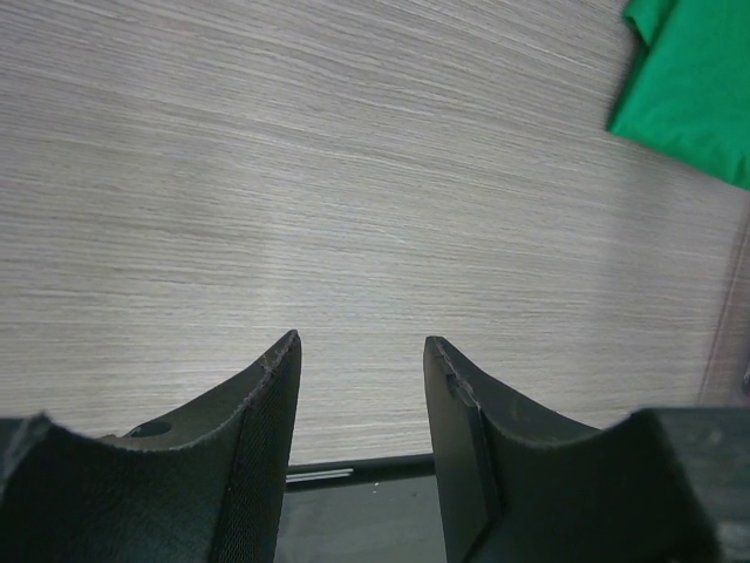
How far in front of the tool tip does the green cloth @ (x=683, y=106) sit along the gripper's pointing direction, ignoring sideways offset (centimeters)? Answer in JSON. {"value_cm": 29.5}
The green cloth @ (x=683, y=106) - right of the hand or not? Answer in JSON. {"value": true}
